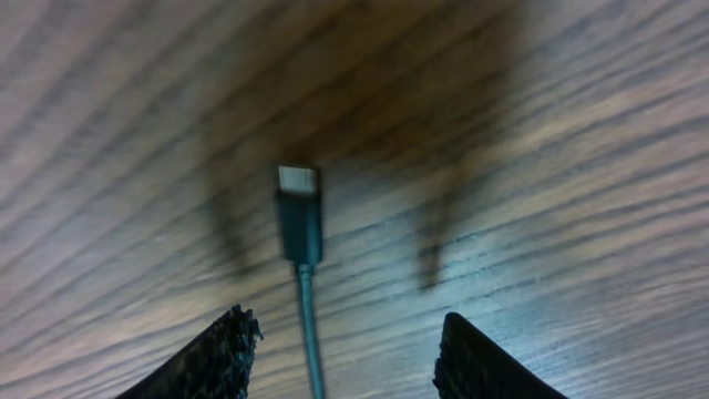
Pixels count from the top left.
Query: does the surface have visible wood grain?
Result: Yes, there are wood grain lines running across it.
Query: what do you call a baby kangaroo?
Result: a joey
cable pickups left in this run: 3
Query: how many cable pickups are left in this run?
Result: 3 pickups
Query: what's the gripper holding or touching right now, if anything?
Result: nothing, fingers are open
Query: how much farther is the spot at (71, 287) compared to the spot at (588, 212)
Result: The spot at (71, 287) is 22 mm farther back.
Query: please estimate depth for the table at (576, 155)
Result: Estimated at 86 mm.
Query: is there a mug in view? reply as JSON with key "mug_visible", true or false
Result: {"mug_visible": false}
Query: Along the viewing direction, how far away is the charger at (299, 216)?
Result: It's 94 mm away.
